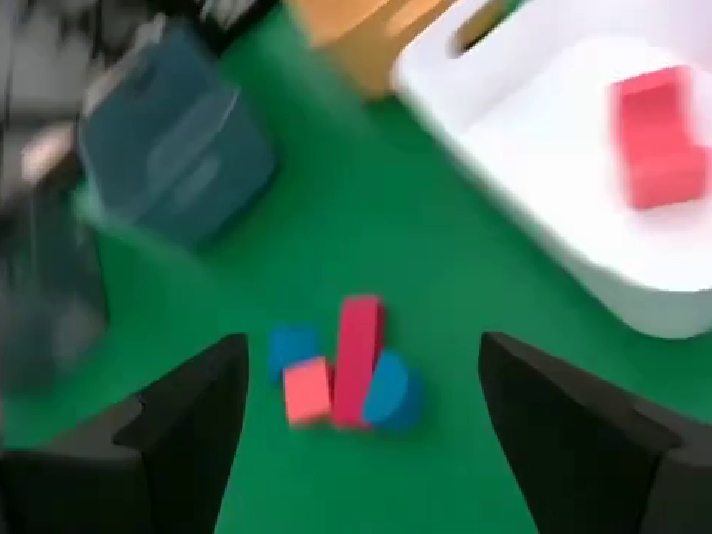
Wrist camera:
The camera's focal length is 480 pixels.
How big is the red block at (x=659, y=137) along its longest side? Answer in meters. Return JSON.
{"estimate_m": 0.068}
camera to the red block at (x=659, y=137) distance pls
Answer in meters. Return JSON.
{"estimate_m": 0.227}
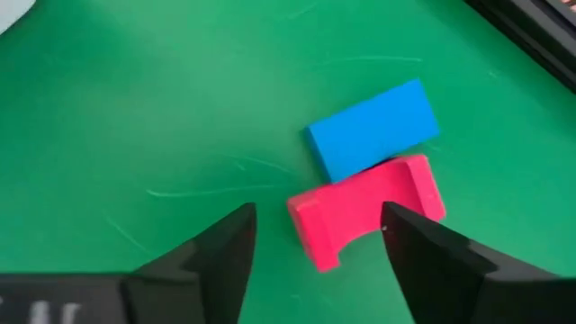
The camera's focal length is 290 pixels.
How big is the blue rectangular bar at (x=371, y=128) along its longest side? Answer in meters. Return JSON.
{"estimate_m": 0.060}
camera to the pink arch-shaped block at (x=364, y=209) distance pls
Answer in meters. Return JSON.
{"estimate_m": 0.132}
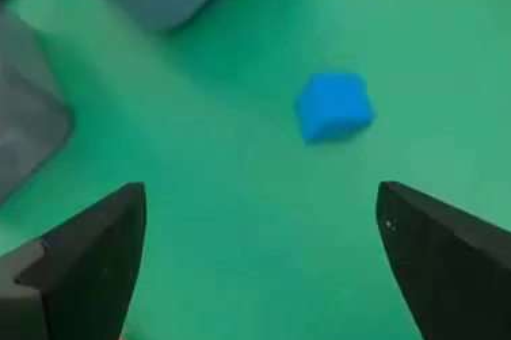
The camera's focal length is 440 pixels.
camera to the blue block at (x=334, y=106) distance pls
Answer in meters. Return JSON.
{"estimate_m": 0.233}
